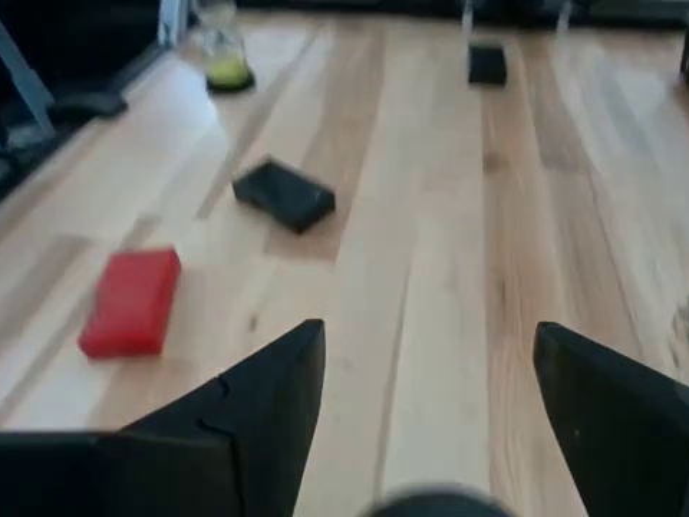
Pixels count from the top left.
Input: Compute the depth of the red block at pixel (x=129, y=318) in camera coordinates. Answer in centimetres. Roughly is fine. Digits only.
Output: 23
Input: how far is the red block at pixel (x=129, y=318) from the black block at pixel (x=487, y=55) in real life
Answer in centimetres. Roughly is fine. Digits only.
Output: 39
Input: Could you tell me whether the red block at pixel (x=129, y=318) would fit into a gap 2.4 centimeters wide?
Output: no
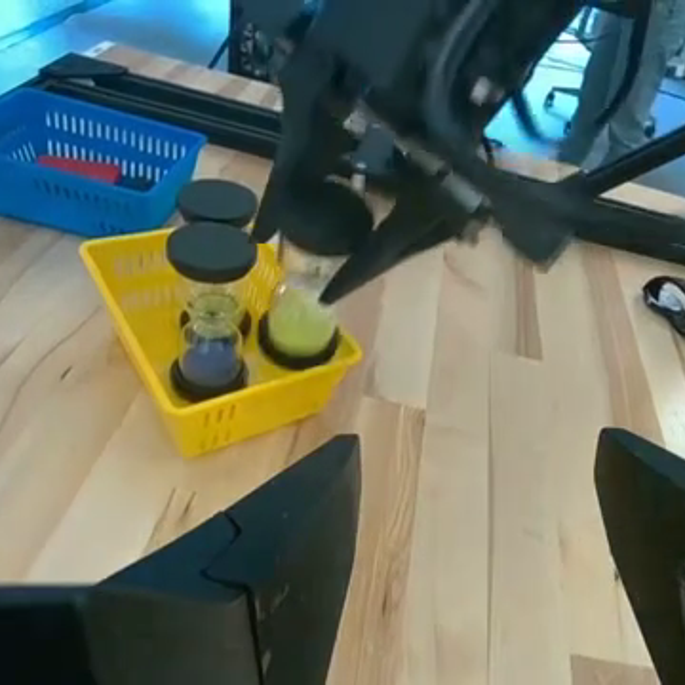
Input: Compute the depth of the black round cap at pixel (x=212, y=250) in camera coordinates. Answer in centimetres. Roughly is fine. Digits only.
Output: 32
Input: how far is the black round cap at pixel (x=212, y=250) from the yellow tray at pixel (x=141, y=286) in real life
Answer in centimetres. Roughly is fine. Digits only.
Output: 10
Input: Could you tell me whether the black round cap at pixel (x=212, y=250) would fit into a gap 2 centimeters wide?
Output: no
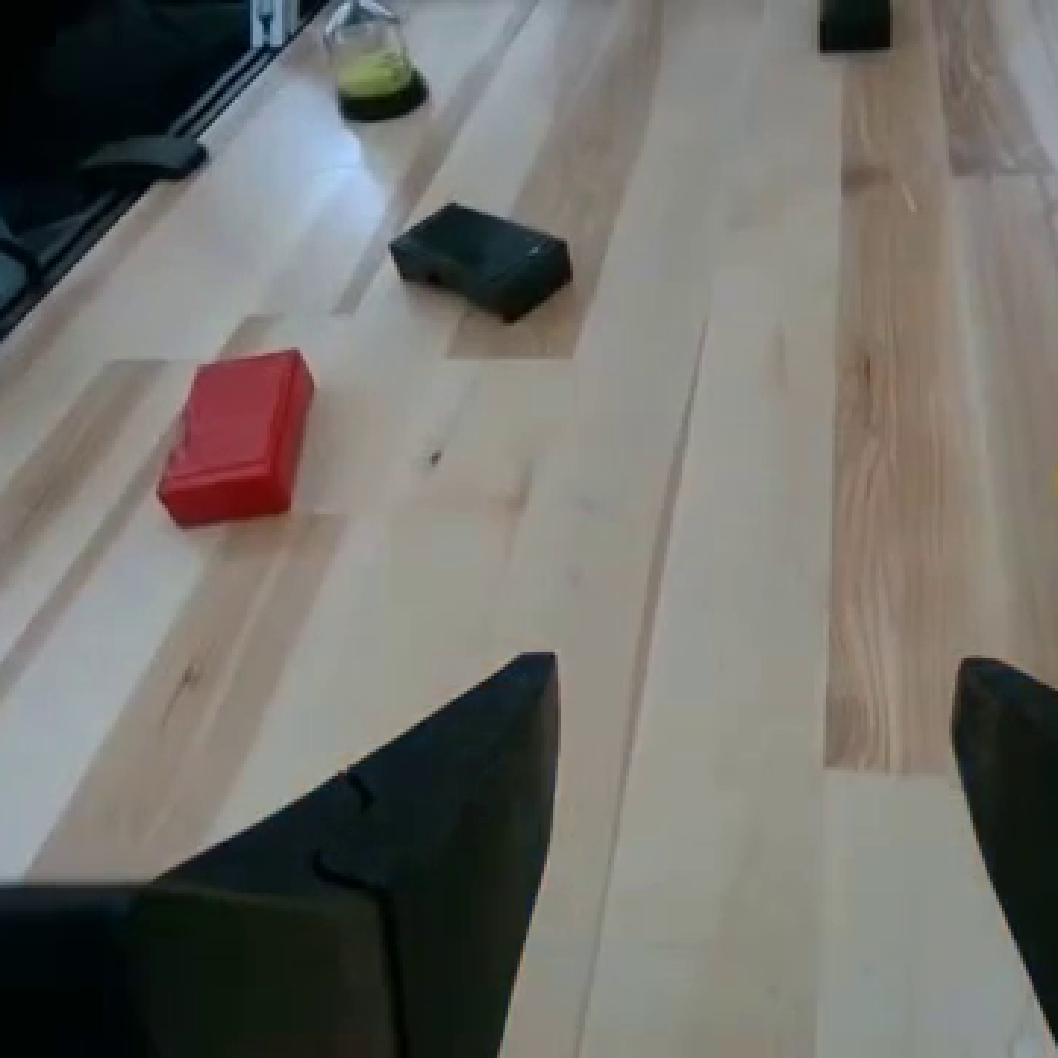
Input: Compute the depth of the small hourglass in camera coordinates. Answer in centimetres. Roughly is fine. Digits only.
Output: 46
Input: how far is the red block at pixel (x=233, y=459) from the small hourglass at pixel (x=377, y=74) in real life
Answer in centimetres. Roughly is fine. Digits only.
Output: 27
